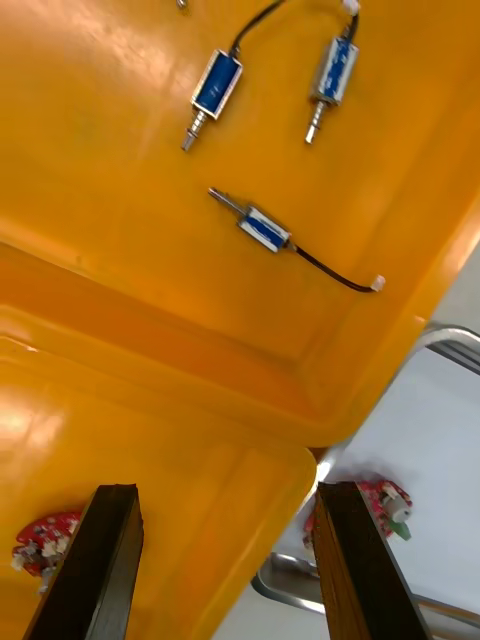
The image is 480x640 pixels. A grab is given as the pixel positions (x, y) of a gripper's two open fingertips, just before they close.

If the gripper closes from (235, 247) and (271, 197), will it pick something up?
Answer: Yes

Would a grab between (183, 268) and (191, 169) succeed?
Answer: No

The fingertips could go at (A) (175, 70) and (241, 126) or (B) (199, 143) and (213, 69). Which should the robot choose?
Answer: A

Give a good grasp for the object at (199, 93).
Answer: [[175, 87], [236, 126]]

